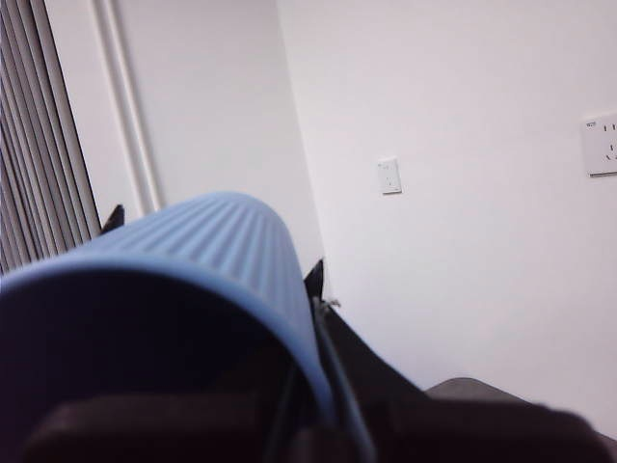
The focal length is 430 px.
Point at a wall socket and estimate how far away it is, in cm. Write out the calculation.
Pixel: (601, 129)
Opposite edges: (599, 117), (599, 175)
Size in the image = 175 - 117 = 58 px
Physical size ≈ 8.4 cm
Depth = focal length × physical size / size in the image = 430 × 8.4 / 58 = 62.3 cm
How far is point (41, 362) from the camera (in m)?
0.12
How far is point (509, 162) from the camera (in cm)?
77.6
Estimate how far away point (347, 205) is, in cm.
122.7
